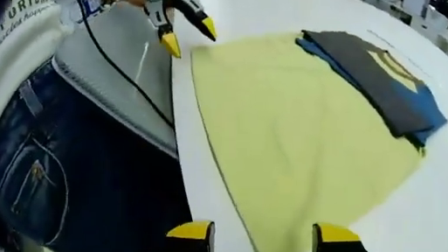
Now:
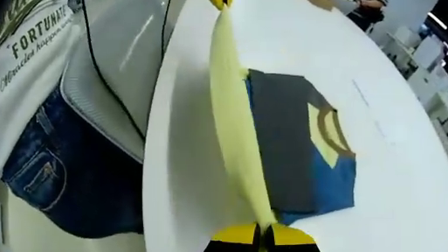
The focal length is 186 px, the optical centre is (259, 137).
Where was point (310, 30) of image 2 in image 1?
[307, 1]
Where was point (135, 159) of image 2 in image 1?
[167, 152]
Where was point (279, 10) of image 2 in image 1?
out of view
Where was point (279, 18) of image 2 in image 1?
out of view
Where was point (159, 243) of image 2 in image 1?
out of view
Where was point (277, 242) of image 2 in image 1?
on the gripper
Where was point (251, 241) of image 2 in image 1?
on the gripper
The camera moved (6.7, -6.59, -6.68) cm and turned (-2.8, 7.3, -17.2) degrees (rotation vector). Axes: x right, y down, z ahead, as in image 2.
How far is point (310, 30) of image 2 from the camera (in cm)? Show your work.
Same point in image 1: (307, 1)
Lens distortion: too large to triangulate
Estimated depth ~ 66.9 cm
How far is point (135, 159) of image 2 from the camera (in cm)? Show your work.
Same point in image 1: (167, 152)
Lens distortion: too large to triangulate
Estimated depth ~ 25.1 cm
